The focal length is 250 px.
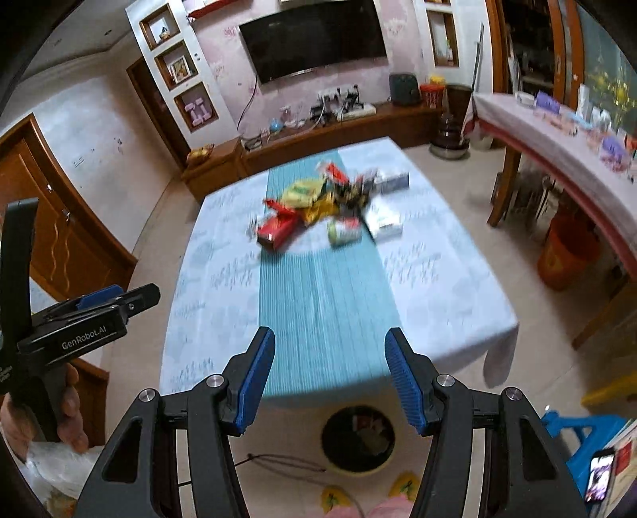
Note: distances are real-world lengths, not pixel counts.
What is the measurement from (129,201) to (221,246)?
2.629 meters

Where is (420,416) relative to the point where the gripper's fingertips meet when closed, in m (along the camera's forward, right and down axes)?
(-0.065, 0.028, 0.009)

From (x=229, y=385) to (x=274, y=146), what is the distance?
192.4 cm

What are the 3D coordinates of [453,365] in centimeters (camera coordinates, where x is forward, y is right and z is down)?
(33.5, 19.8, 14.5)

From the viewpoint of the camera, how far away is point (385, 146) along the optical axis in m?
0.656

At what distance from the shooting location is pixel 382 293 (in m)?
0.383

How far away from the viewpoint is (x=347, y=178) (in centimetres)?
56.4

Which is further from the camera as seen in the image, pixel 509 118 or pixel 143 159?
pixel 143 159

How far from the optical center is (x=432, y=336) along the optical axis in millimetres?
328

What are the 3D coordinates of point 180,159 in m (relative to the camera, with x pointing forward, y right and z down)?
(2.879, -2.245, -1.727)

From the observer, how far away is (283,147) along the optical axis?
1.677 meters

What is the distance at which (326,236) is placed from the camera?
0.479 meters

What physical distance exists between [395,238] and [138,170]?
10.847 ft

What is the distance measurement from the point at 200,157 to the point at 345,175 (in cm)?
151.1

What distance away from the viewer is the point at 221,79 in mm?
1427

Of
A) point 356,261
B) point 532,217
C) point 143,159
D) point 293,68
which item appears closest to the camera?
point 356,261

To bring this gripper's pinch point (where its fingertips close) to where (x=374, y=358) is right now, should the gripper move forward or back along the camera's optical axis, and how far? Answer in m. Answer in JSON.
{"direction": "forward", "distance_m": 0.202}

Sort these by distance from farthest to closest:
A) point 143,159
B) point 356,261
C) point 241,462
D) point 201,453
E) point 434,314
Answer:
point 143,159
point 241,462
point 356,261
point 434,314
point 201,453

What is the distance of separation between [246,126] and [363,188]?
6.425 feet

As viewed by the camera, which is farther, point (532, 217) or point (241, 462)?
point (532, 217)

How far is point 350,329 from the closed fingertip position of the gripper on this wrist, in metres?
0.243

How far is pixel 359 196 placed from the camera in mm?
466

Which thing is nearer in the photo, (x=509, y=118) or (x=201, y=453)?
(x=201, y=453)

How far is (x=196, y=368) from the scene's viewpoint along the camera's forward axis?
0.382 metres

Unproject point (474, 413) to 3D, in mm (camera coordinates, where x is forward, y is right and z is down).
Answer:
(63, 50, 47)

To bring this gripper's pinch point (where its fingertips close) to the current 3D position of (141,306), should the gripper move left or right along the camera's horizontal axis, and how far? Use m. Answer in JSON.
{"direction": "left", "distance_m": 0.143}

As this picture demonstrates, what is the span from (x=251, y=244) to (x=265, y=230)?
7.9cm
